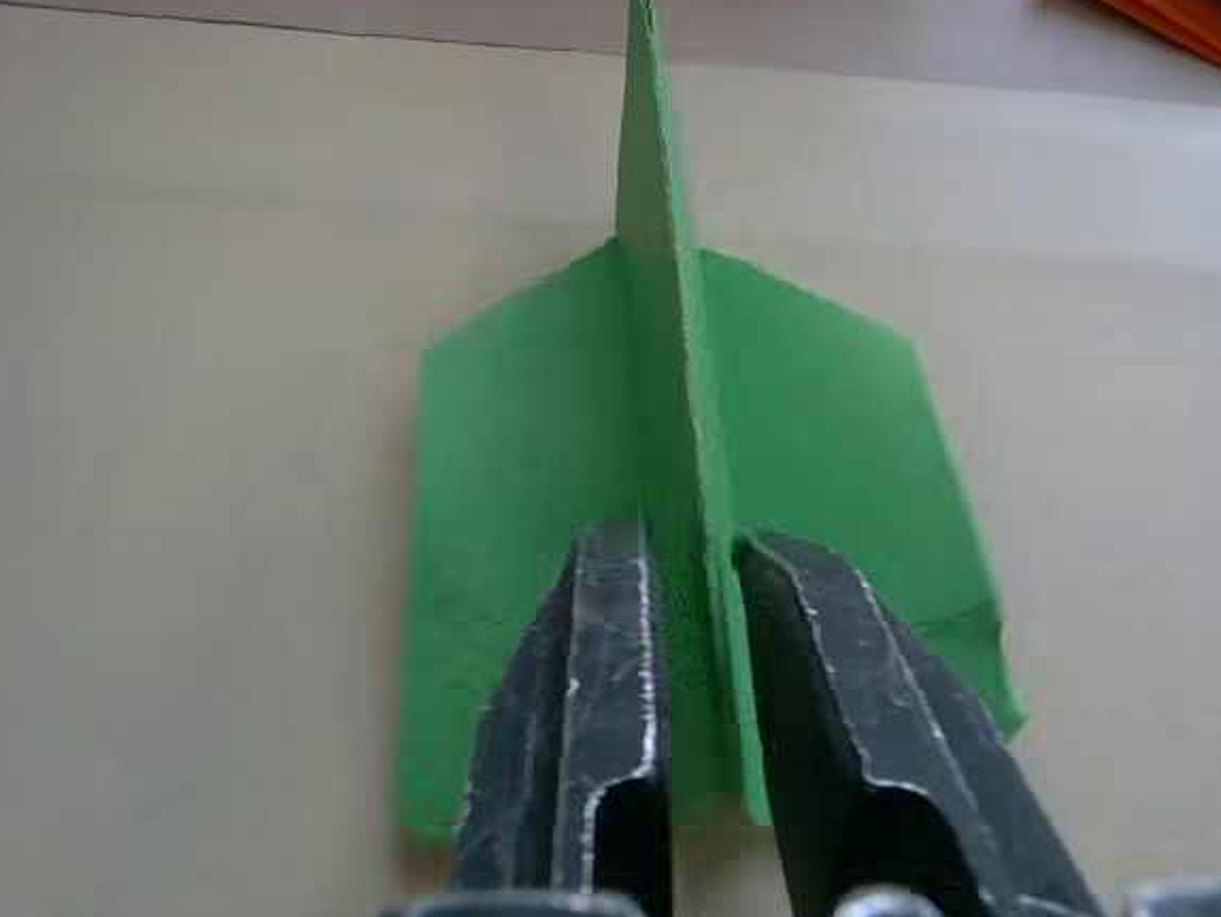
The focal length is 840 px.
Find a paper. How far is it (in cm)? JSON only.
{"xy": [537, 424], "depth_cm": 13.5}
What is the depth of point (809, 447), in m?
0.138
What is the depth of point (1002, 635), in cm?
12.7
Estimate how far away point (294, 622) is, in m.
0.120
